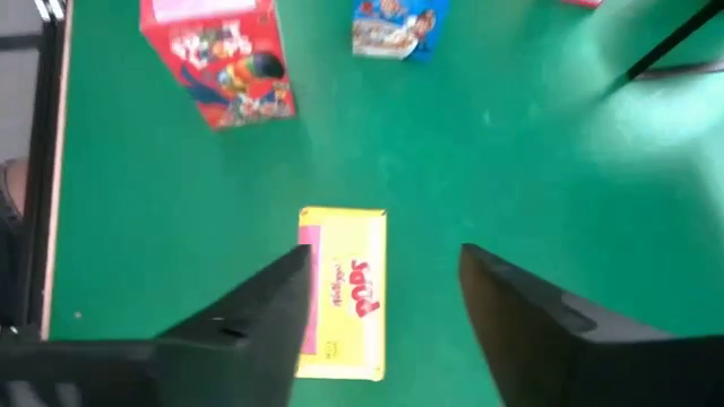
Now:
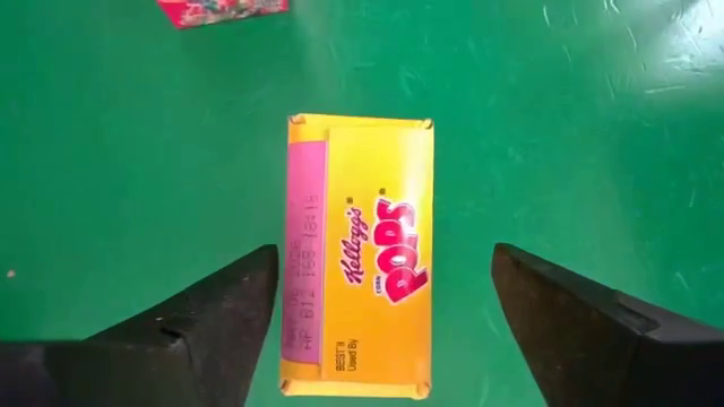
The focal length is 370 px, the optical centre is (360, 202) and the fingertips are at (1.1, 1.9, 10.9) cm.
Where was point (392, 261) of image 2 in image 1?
[359, 293]
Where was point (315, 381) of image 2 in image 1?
[312, 364]
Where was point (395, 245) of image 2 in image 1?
[361, 285]
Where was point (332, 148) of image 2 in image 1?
[324, 229]
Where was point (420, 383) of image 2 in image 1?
[375, 368]
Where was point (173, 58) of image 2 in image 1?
[210, 152]
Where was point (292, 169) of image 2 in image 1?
[300, 240]
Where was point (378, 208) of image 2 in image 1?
[351, 263]
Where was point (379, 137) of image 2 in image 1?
[353, 223]
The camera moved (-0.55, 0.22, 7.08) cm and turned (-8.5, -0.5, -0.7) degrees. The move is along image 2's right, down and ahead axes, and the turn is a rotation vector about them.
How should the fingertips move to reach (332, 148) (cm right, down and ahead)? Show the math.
Match in image 1: (324, 229)
Lens distortion: small
Corrected for the turn = (324, 229) rotated by (8.5, 0.5, 0.7) degrees = (327, 174)
Disparity in y = 174 - 148 = 26 px
Pixels from centre = 174 - 202 = -28 px
Depth = (focal length · move down - pixels from centre · move ahead) / disparity = (370 · 0.22 - (-28) · 7.08) / 26 = (81.4 - (-198.24)) / 26 = 279.64 / 26 = 10.8 cm
Right of the camera = (x - centre x) · depth / focal length = (332 - 360) · 10.8 / 370 = -0.8 cm
Down from the camera = (y - centre y) · depth / focal length = (148 - 202) · 10.8 / 370 = -1.6 cm
From the fingertips = (right, down, depth) - fingertips = (-0.8, -1.6, 10.8) - (1.1, 1.9, 10.9) = (-1.9, -3.5, -0.1) cm
Between the fingers? no
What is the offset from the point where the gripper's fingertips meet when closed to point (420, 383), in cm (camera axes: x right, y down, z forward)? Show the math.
Match in image 1: (375, 368)
Lens distortion: small
Corrected for the turn = (375, 368) rotated by (8.5, 0.5, 0.7) degrees = (376, 306)
Disparity in y = 306 - 383 = -77 px
Pixels from centre = 306 - 202 = 104 px
Depth = (focal length · move down - pixels from centre · move ahead) / disparity = (370 · 0.22 - 104 · 7.08) / (-77) = (81.4 - 736.32) / (-77) = -654.92 / (-77) = 8.5 cm
Right of the camera = (x - centre x) · depth / focal length = (420 - 360) · 8.5 / 370 = 1.4 cm
Down from the camera = (y - centre y) · depth / focal length = (383 - 202) · 8.5 / 370 = 4.2 cm
From the fingertips = (right, down, depth) - fingertips = (1.4, 4.2, 8.5) - (1.1, 1.9, 10.9) = (0.3, 2.3, -2.4) cm
Between the fingers? maybe
